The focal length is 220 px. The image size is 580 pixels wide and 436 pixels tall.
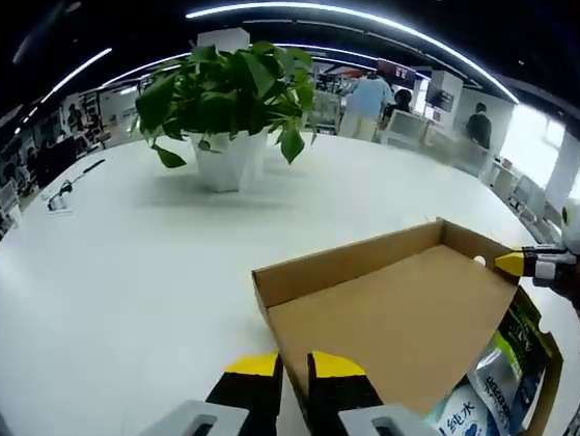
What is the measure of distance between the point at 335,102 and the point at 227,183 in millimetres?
2596

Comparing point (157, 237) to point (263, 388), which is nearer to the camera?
point (263, 388)

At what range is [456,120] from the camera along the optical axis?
3.532 m

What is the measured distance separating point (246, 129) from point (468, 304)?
15.04 inches

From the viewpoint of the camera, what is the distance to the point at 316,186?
1.532 feet

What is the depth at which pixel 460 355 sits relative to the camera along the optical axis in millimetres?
98

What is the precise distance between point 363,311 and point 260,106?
0.307 meters

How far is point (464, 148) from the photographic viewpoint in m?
1.792

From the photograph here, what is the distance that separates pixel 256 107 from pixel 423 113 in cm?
348.9

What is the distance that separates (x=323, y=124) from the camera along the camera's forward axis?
2696 millimetres

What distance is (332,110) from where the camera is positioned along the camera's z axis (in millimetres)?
2555

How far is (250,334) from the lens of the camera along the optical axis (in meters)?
0.197

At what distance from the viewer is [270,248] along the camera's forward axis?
0.303m

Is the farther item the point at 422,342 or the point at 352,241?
the point at 352,241

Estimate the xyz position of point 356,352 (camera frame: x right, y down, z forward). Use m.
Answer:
(0.046, 0.091, 0.124)

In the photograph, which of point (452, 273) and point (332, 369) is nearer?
point (332, 369)

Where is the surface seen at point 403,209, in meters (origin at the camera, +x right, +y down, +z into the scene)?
(0.244, -0.026, 0.431)

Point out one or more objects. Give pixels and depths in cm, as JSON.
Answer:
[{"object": "leafy green potted plant", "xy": [226, 96], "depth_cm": 26.6}, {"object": "brown corrugated cardboard shoe box", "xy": [399, 314], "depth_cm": 15.3}]
